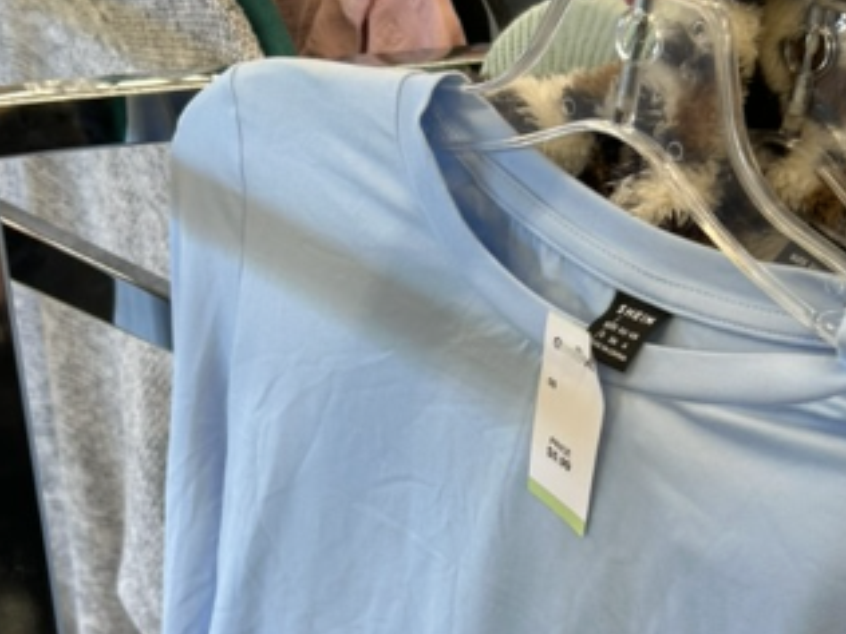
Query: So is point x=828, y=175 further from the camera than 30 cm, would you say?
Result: yes
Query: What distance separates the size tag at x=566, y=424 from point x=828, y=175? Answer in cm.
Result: ~14.6 cm
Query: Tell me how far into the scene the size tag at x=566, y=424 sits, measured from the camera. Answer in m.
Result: ~0.790 m
